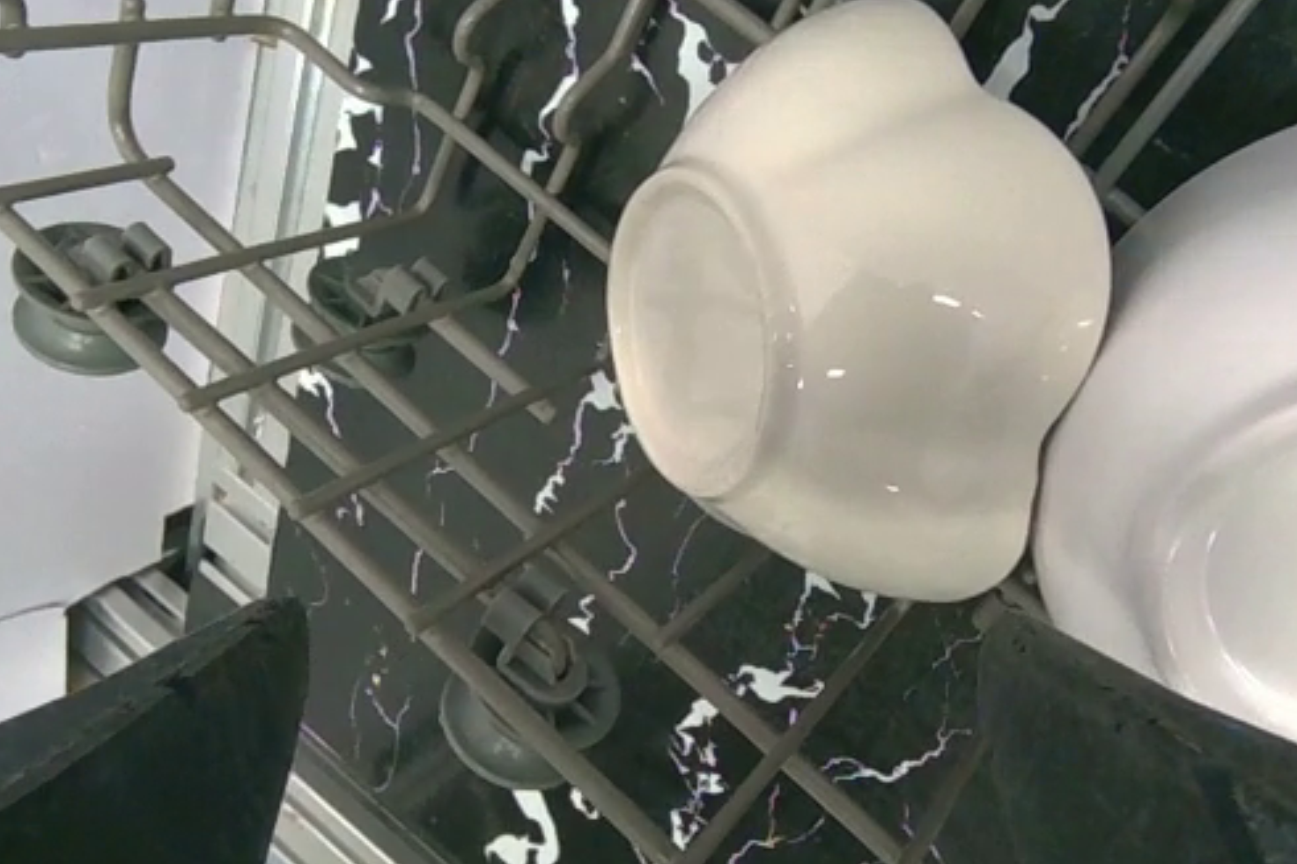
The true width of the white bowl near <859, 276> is 7 centimetres.
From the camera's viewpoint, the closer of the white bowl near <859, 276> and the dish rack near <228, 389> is the white bowl.
